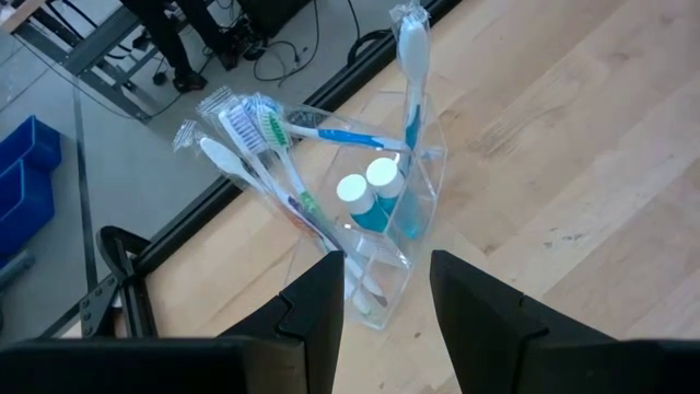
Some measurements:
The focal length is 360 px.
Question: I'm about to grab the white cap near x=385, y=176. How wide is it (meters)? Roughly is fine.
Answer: ~0.03 m

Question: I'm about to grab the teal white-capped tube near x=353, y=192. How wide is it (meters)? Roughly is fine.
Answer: ~0.02 m

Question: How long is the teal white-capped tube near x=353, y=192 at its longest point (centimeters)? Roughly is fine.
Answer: ~5 cm

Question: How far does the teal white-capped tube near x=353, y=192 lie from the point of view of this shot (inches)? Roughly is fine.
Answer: ~9 in

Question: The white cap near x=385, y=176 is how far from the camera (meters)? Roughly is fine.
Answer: ~0.24 m

